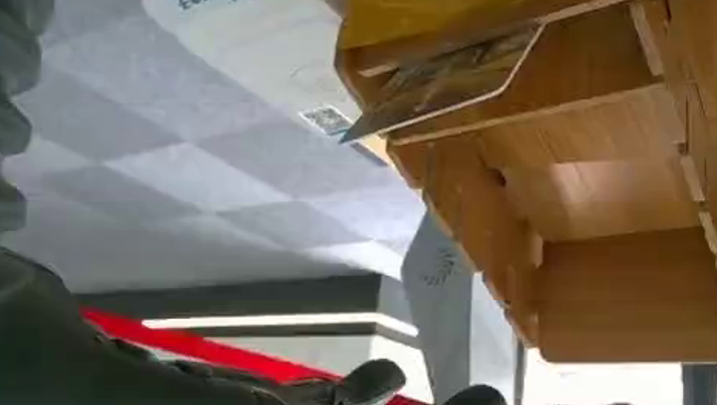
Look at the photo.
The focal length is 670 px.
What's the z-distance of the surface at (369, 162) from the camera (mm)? 2336 mm
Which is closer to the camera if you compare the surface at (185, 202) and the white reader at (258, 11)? the white reader at (258, 11)
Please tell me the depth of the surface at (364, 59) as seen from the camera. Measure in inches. 9.1 in
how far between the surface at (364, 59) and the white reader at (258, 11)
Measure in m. 0.067 m
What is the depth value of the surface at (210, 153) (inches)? 95.3 in
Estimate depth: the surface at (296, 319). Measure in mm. 3647 mm
